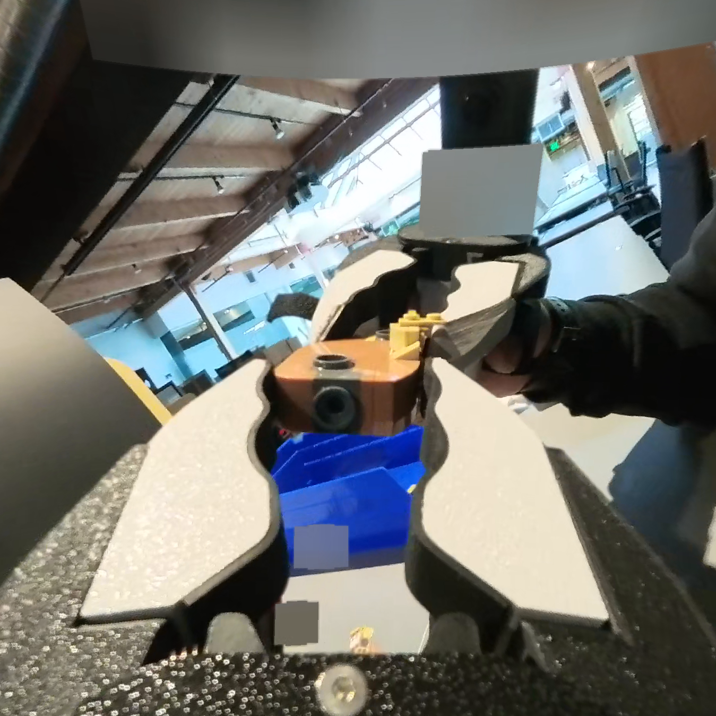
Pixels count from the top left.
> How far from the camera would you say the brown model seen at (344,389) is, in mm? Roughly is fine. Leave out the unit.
117
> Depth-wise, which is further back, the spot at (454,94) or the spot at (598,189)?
spot at (598,189)
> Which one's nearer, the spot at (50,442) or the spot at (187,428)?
spot at (187,428)
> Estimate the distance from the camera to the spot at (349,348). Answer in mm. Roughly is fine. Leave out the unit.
143
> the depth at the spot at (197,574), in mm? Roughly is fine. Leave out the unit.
62
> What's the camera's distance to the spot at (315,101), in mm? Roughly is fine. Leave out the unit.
5072
